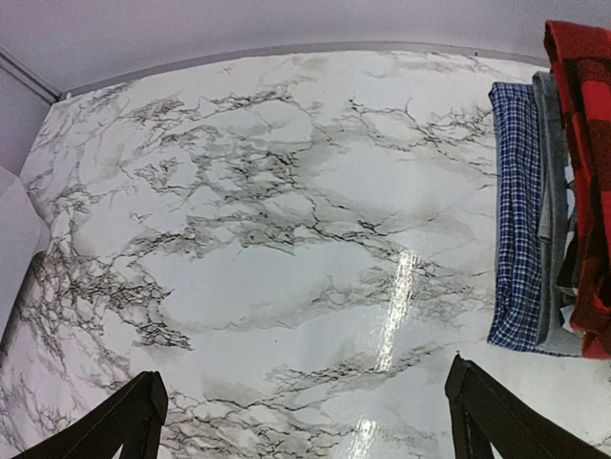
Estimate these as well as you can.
Estimate the vertical offset, in the tool frame, from the end-effector axis to the blue plaid shirt @ (518, 162). Give it in cm. Round it. Just the number. Count up as positive.
Answer:
+4
What's the left-right separation from the fingertips to the blue plaid shirt @ (518, 162)? Give it in cm. Round it. Just the number. Positive means right.
Answer:
+16
How far does the blue plaid shirt @ (518, 162) lie from the point of view of this shot? Give it in cm. Round it. Just the number.
Answer:
20
